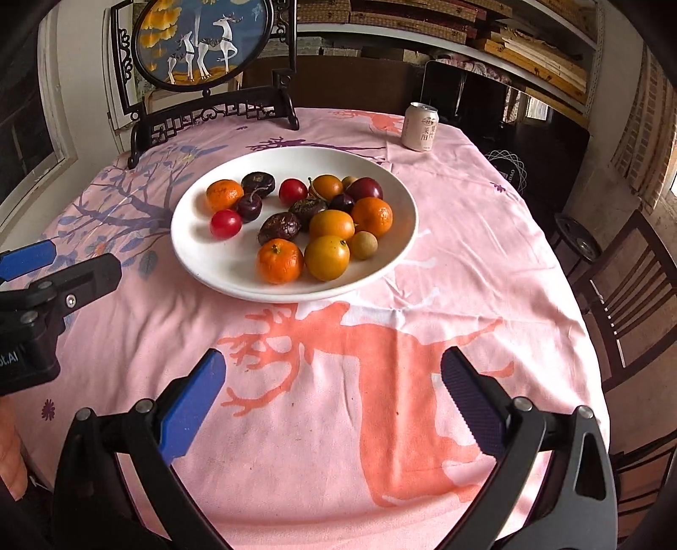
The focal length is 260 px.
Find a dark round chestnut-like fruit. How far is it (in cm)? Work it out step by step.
Position in the image: (283, 224)
Edges: (259, 231), (300, 224)
Span in pixels = sqrt((300 - 259)^2 + (231 - 224)^2) = 42 px
Actual span: about 3.8 cm
Distance = focal length * actual span / span in pixels = 260 * 3.8 / 42 = 23.5 cm
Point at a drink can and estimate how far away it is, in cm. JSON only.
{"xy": [422, 119], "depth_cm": 39.0}
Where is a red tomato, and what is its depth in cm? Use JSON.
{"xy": [227, 222], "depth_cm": 23.2}
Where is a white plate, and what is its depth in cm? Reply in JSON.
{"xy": [224, 264], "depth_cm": 22.4}
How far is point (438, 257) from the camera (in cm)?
25.1
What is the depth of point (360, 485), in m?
0.125
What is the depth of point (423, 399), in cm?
16.4
